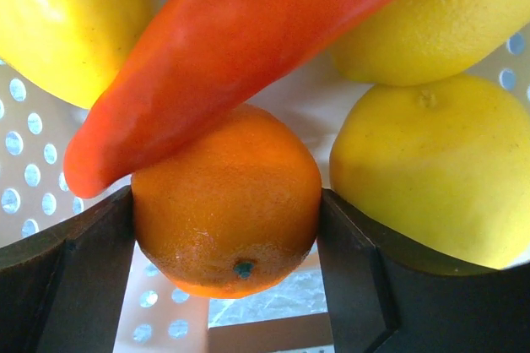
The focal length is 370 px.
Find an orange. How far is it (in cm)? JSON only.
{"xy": [225, 198], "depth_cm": 11.4}
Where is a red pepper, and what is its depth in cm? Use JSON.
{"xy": [265, 2], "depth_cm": 7.4}
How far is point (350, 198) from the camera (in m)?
0.131
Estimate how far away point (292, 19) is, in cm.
7.6
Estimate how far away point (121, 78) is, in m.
0.099
